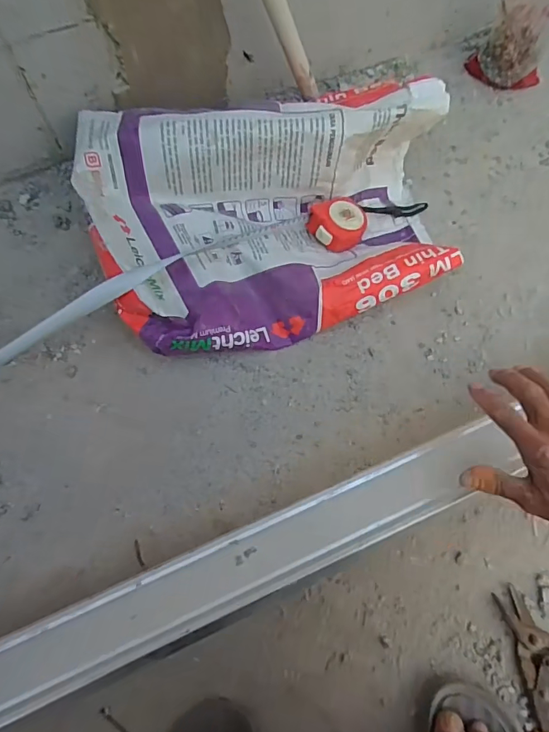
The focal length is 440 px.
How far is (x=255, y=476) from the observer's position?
1.865 feet

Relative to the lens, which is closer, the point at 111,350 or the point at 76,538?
the point at 76,538

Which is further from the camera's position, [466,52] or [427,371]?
[466,52]

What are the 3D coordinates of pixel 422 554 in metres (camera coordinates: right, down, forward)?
(0.182, 0.232, 0.541)

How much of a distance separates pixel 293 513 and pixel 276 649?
0.574 feet

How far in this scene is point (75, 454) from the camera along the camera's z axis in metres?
0.570

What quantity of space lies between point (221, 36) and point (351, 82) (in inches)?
10.76

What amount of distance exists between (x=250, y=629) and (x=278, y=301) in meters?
0.403

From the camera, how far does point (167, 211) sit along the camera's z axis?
59.2 centimetres

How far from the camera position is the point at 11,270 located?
635 millimetres

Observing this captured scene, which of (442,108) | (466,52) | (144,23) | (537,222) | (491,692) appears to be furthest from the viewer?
(466,52)

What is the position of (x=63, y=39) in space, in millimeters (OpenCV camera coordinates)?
(-260, -402, 543)

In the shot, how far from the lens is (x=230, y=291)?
1.956 ft

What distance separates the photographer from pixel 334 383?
2.004 feet

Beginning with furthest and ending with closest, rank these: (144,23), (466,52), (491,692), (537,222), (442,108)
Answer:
(466,52) > (537,222) > (442,108) > (144,23) > (491,692)

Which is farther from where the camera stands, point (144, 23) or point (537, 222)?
point (537, 222)

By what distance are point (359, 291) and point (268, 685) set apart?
48.5 cm

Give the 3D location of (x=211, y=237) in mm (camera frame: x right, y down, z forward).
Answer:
(-87, -176, 607)

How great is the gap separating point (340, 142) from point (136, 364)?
1.341 feet

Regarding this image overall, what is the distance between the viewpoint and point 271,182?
635 millimetres

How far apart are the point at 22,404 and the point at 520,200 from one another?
2.657 ft

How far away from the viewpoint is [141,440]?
572mm

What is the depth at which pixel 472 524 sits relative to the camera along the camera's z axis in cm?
55.2
